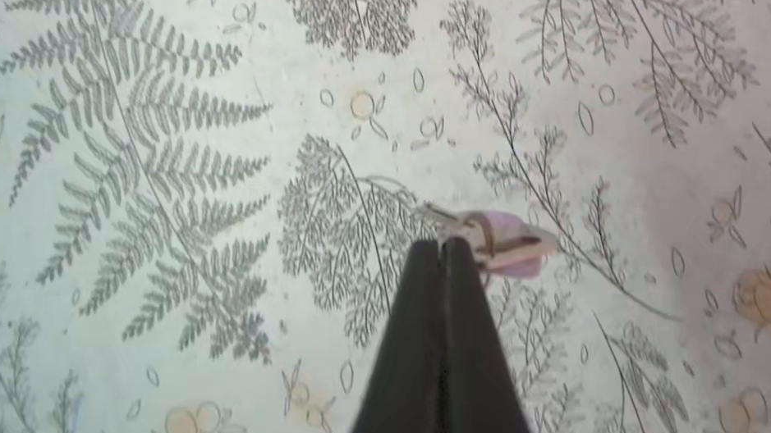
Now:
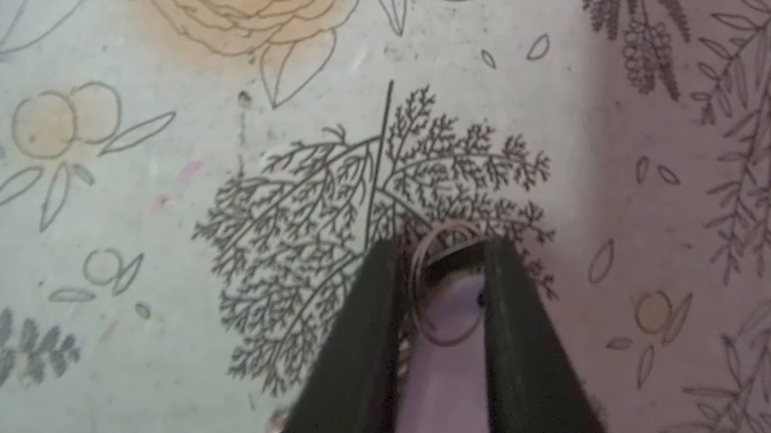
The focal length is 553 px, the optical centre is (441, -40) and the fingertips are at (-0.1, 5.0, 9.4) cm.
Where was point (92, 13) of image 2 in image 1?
out of view
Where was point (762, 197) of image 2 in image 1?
out of view
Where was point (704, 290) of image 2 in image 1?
out of view
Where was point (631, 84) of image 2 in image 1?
out of view
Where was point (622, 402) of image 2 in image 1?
[495, 5]
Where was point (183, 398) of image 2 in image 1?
[289, 60]
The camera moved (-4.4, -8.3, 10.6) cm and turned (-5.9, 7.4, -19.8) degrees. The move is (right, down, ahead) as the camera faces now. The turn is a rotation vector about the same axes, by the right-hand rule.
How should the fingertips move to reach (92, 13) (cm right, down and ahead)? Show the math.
Match in image 1: out of view, so can't triangulate
Estimated depth ≈ 9.4 cm
Right of the camera = (x - centre x) · depth / focal length = (92 - 441) · 9.4 / 553 = -5.9 cm
Down from the camera = (y - centre y) · depth / focal length = (13 - (-40)) · 9.4 / 553 = 0.9 cm
Offset = (right, down, depth) - fingertips = (-5.9, 0.9, 9.4) - (-0.1, 5.0, 9.4) = (-5.8, -4.1, 0.0) cm
Between the fingers? no
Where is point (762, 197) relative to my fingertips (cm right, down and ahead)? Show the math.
Match in image 1: out of view, so can't triangulate
Estimated depth ≈ 10.9 cm
Right of the camera ≈ 6.4 cm
Down from the camera ≈ 4.4 cm
Offset = (right, down, depth) - fingertips = (6.4, 4.4, 10.9) - (-0.1, 5.0, 9.4) = (6.5, -0.6, 1.5) cm
Between the fingers? no
